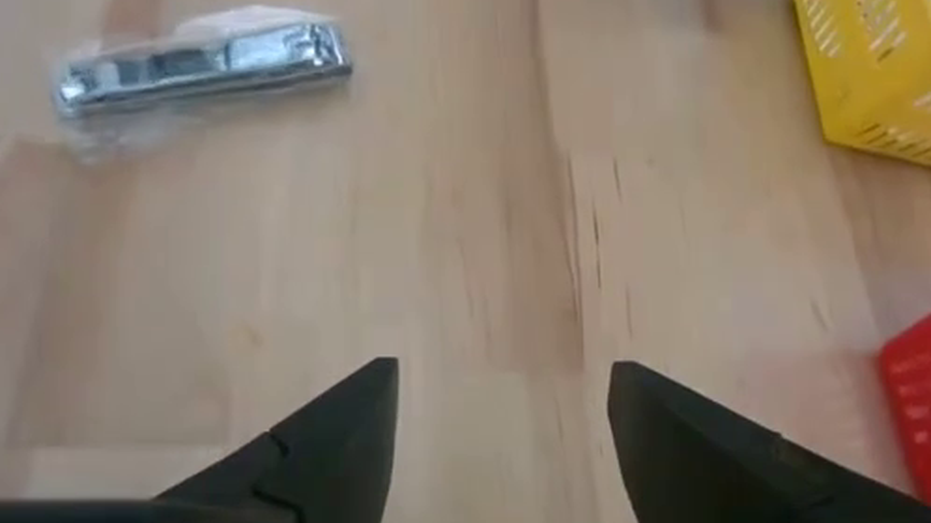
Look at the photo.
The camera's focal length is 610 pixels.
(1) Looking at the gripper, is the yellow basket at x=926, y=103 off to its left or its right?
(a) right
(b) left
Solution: a
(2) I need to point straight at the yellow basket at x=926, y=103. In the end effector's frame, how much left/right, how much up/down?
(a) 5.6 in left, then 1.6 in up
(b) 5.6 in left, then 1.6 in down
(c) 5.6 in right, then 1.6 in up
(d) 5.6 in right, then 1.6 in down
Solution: c
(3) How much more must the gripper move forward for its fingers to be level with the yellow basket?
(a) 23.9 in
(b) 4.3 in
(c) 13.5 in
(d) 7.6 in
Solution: b
